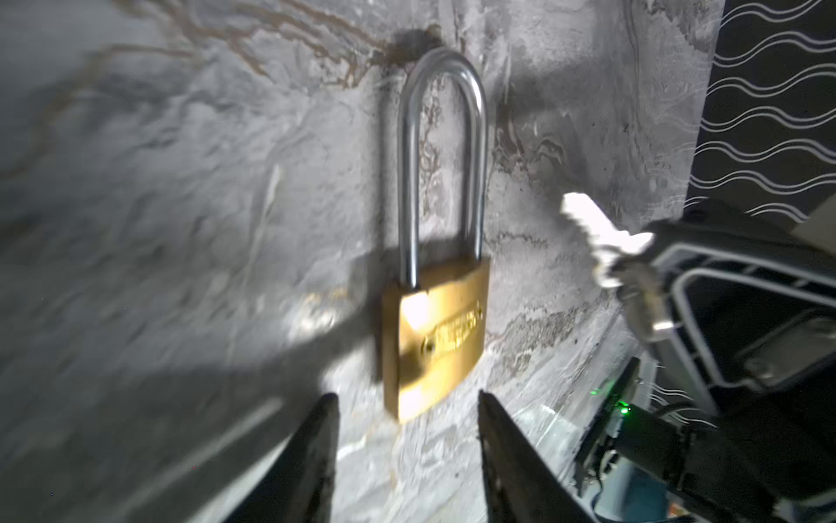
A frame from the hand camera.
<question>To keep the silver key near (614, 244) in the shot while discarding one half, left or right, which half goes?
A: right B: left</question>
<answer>B: left</answer>
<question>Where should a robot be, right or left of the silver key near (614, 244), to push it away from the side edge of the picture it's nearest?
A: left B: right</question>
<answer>B: right</answer>
